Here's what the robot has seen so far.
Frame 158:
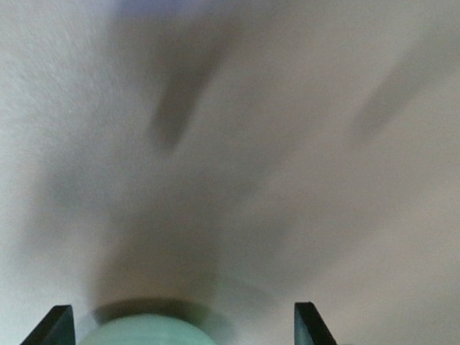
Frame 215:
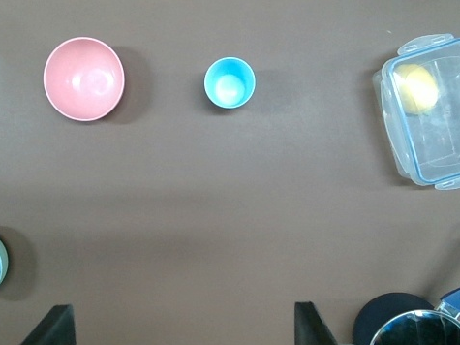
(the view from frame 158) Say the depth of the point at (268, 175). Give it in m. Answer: 0.197
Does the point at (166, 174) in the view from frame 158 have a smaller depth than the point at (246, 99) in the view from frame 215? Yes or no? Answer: Yes.
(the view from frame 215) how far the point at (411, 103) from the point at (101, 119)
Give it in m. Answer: 0.515
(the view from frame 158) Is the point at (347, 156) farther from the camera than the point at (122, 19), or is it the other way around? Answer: point at (347, 156)
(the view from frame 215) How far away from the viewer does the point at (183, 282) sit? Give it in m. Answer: 0.674
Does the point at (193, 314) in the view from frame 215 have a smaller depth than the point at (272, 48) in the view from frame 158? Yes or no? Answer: No.
